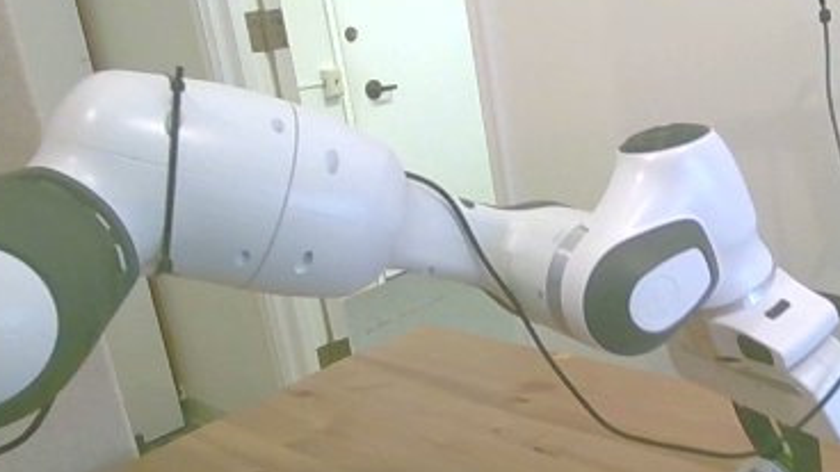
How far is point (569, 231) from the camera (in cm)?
65.1
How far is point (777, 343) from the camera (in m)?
0.645
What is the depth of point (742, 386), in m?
0.738
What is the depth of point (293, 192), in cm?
47.4
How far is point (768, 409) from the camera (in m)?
0.725
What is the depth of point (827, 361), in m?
0.652
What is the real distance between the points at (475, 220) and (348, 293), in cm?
16.5
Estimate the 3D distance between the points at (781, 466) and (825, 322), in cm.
19.8
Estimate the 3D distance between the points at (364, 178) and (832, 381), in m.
0.368
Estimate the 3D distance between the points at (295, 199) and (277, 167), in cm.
1.9
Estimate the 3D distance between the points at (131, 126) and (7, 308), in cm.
11.2
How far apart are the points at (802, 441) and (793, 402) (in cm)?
6.8
